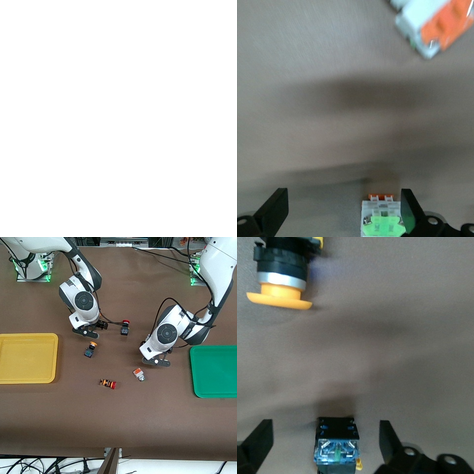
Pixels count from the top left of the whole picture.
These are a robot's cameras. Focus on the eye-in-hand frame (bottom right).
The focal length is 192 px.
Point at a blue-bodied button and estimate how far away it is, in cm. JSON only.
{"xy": [337, 447], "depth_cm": 14.7}
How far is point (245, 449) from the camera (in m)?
0.114
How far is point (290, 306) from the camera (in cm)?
11.5
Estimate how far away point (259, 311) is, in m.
0.139
